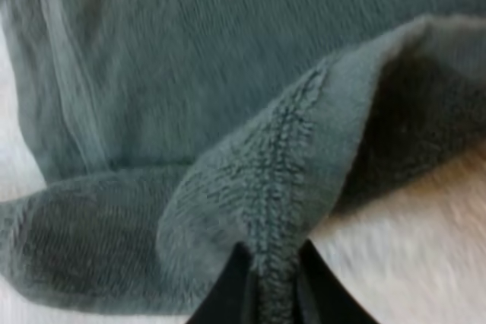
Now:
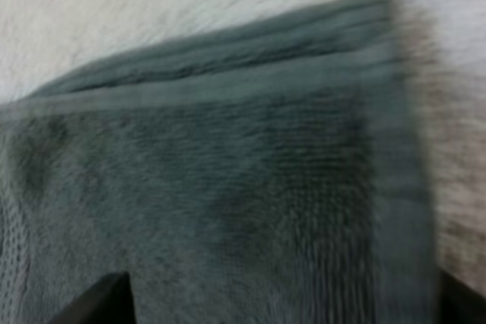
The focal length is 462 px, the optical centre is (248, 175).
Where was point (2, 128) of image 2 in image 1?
out of view
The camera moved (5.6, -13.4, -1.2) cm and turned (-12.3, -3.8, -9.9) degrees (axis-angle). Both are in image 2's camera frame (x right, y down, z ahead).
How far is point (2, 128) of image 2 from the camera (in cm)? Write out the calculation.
Match in image 1: out of view, so can't triangulate
Depth ≈ 19.8 cm
